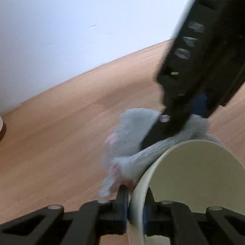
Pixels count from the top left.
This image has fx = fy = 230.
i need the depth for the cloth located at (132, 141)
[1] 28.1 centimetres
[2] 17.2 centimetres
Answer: 2
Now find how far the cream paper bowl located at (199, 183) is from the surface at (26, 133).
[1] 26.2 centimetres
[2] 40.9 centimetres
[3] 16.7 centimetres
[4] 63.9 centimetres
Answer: 1
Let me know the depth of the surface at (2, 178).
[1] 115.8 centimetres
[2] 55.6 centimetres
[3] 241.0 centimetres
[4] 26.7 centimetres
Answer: 4
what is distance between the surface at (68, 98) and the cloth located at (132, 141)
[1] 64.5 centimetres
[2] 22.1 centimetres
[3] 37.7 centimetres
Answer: 2
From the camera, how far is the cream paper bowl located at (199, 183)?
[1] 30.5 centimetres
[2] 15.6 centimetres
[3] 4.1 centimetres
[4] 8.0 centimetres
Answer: 2
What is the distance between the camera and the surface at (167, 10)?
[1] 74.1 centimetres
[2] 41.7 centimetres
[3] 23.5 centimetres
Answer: 2
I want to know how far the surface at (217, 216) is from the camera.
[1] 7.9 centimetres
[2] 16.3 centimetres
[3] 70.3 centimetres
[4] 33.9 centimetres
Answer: 1
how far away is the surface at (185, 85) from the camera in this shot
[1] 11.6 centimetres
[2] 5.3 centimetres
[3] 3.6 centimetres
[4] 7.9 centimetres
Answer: 1
